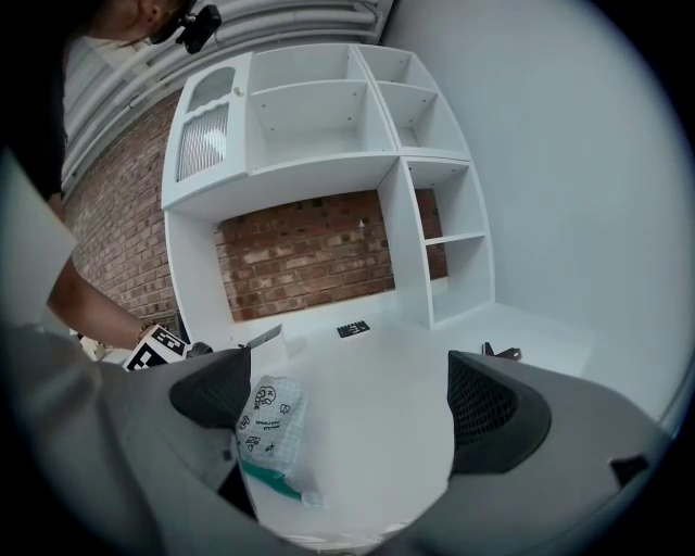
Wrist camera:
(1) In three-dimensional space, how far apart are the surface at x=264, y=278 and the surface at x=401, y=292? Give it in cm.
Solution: About 57.4 cm.
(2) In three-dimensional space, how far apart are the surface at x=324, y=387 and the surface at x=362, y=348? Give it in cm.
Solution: About 15.8 cm.
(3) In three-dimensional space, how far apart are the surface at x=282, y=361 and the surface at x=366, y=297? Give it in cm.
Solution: About 38.1 cm.
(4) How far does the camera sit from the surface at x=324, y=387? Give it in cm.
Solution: About 30.1 cm.
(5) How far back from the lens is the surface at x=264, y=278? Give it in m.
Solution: About 0.669 m.
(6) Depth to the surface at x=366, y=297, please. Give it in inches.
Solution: About 25.5 in.
